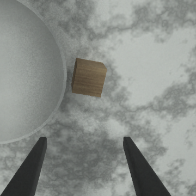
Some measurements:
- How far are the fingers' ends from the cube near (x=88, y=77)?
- approximately 12.1 centimeters
